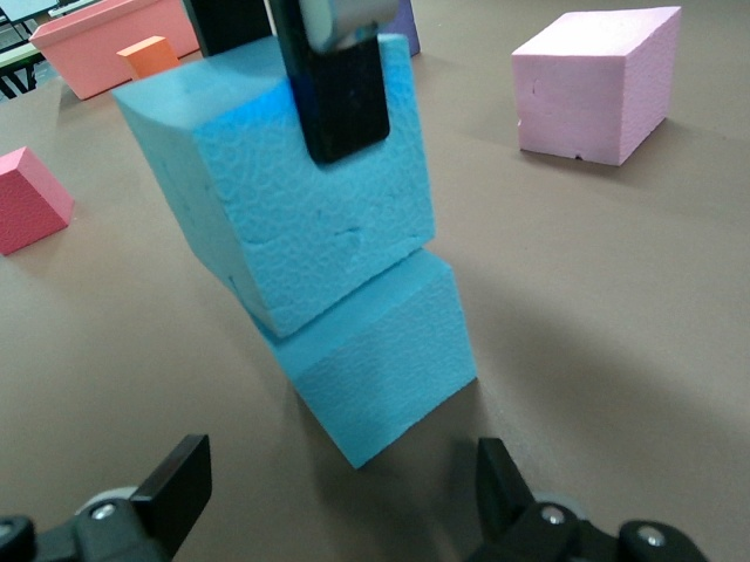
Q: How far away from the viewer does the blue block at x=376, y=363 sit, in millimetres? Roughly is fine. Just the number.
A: 146
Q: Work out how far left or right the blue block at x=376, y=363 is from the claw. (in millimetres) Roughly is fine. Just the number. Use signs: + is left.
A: -10
